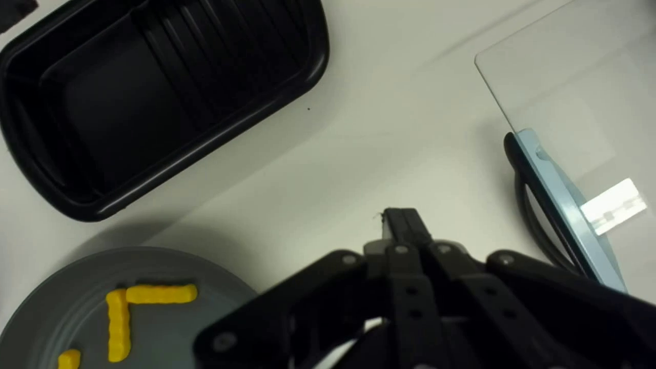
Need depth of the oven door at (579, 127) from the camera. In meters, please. 0.26
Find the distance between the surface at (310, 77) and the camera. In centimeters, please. 25
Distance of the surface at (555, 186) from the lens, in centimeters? 23
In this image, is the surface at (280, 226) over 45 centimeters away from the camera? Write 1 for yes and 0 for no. 0
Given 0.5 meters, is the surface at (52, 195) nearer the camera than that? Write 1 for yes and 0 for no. 1
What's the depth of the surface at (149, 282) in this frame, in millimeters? 290
